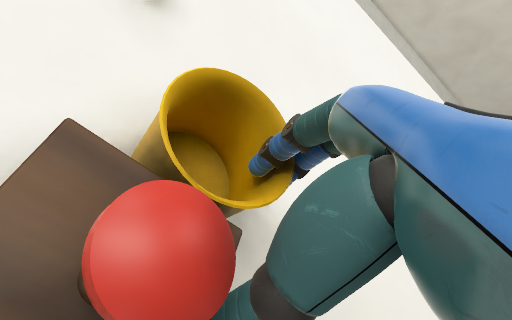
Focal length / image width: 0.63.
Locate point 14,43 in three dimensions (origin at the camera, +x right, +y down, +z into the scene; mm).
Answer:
(-145, -70, 198)

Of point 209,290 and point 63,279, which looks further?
point 63,279

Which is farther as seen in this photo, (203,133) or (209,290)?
(203,133)

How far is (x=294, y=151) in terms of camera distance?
0.180m

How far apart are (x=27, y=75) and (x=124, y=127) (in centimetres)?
6.1

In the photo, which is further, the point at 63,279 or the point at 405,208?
the point at 63,279

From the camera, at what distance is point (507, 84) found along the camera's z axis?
378.9 cm

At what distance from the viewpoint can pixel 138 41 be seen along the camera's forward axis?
25.6 cm

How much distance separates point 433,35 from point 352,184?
4.250 m

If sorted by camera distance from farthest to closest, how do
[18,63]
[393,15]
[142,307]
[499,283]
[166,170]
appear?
[393,15] → [18,63] → [166,170] → [142,307] → [499,283]

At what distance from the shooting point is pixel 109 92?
224mm

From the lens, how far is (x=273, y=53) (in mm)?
364

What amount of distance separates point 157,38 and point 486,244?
0.270 metres

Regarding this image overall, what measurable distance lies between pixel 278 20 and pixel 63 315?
37.1cm

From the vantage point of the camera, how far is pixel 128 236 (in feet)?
0.254

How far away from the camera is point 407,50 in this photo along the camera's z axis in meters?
3.655

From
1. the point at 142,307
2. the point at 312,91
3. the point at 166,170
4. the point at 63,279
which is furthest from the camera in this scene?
the point at 312,91

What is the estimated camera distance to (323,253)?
0.276 ft

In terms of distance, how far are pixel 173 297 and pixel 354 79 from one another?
44.2 cm

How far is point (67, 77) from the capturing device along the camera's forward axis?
210 millimetres

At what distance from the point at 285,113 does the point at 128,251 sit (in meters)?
0.276

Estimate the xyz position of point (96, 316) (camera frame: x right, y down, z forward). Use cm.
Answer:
(-5.8, 5.7, 12.1)

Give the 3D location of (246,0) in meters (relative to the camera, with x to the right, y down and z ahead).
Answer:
(-0.011, -0.179, 0.370)
